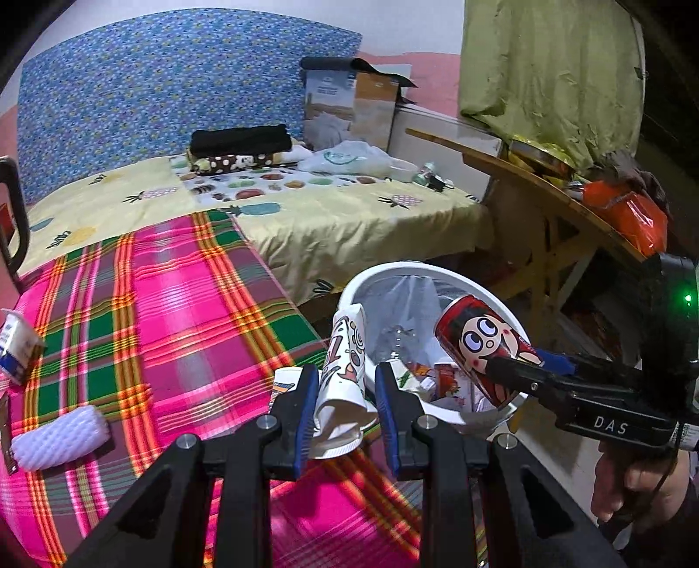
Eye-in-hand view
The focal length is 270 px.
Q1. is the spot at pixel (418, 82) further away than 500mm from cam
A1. Yep.

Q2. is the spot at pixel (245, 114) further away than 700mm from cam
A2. Yep.

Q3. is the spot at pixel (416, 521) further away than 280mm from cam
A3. Nope.

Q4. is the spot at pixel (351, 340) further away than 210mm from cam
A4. Nope.

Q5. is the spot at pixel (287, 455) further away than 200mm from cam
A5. Nope.

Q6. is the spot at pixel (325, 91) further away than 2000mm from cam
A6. Nope.

